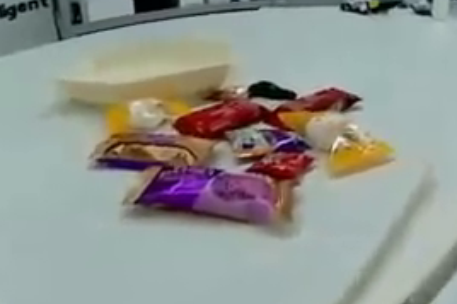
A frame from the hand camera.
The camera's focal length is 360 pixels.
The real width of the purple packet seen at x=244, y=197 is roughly 1 inch.
